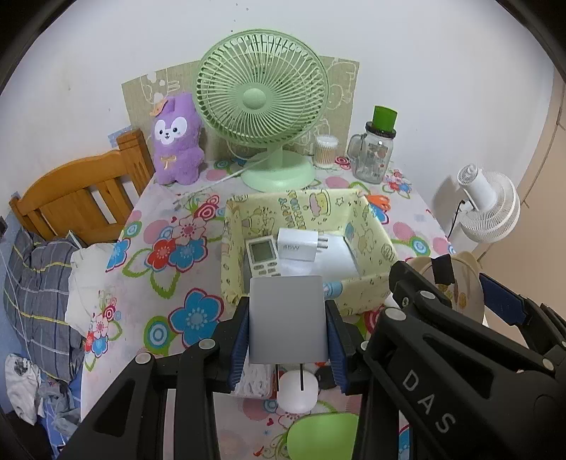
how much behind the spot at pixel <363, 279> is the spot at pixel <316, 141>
272 mm
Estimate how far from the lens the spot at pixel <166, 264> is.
330 mm
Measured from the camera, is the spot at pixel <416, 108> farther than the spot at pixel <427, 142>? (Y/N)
N
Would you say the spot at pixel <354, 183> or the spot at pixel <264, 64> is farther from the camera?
The spot at pixel <354, 183>
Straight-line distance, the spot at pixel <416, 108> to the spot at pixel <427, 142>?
132 mm
